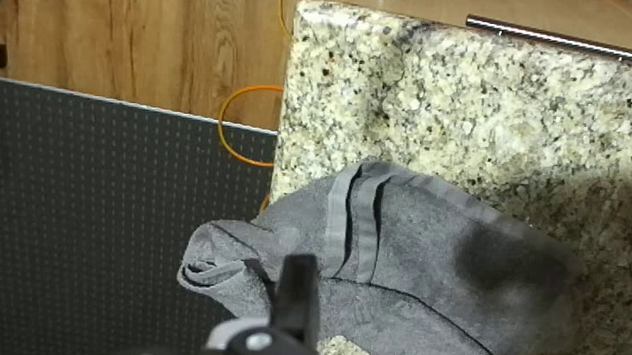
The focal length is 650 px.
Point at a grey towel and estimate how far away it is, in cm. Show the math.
Pixel: (418, 259)
Edge pixels: (257, 216), (571, 339)
Size in the image = √((571 − 257)² + (339 − 216)²) = 337 px
Real size ≈ 37.1 cm
Distance = focal length × real size ÷ size in the image = 650 × 37.1 ÷ 337 = 71.6 cm
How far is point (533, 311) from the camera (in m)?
0.691
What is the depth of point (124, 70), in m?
1.532
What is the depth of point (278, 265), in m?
0.656
